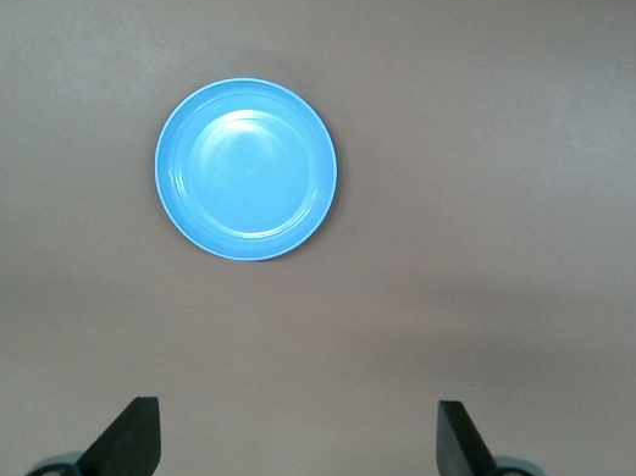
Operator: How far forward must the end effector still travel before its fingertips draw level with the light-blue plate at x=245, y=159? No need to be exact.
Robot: 0.38 m
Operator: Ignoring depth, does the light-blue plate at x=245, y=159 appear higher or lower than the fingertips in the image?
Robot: higher
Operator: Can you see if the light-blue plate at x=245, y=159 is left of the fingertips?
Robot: yes
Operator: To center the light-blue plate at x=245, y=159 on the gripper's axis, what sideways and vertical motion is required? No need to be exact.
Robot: left 0.08 m; up 0.10 m
